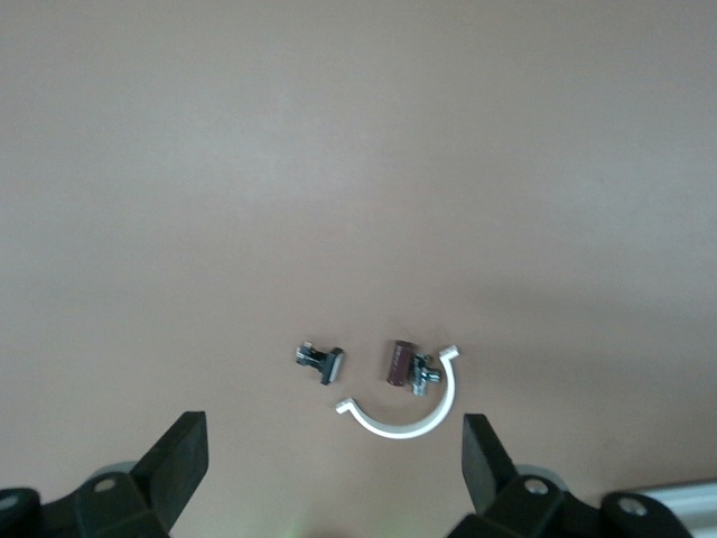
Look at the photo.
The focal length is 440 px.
Query: Estimate how far the spot at (334, 242) lies from the spot at (557, 481) in the physical scene.
[a] 0.49 m [b] 0.28 m
Result: a
Query: If you stretched a string from the spot at (515, 28) straight to the spot at (473, 188), how long would it be?
[a] 0.21 m [b] 0.11 m [c] 0.15 m
Result: a
Query: Ranking the spot at (515, 28) and the spot at (123, 251) by distance from the camera, which comes out farther?
[a] the spot at (123, 251) [b] the spot at (515, 28)
Result: a
Query: Camera distance of the spot at (501, 249)?
[a] 0.95 m [b] 0.61 m [c] 2.32 m [d] 1.49 m
Result: b
Query: In three-dimensional space, how far apart are the spot at (123, 251) and the spot at (121, 141)?
[a] 0.08 m [b] 0.16 m
Result: b
Query: How far does the spot at (473, 188) lie from the point of view of this shot?
[a] 1.32 m [b] 1.96 m [c] 0.89 m [d] 0.60 m
Result: d
Query: What's the depth to the spot at (557, 481)?
[a] 0.43 m [b] 0.65 m
Result: b
Query: How far off is the spot at (334, 242) from whoever took this picture?
[a] 2.83 m [b] 1.33 m [c] 6.00 m [d] 0.63 m
Result: d
